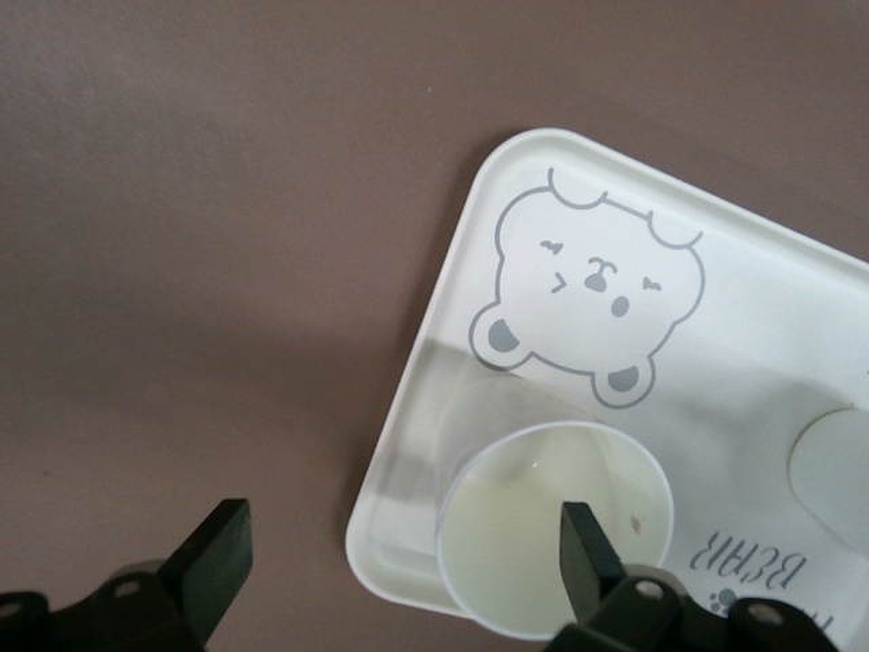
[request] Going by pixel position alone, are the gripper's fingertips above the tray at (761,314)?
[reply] No.
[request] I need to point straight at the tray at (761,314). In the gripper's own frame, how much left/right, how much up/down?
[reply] The gripper should go 16 centimeters to the right and 6 centimeters up.
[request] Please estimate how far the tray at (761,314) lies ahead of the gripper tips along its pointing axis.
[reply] 9 centimeters in the pointing direction.
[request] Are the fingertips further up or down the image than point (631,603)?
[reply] In the image, the fingertips appear further up.
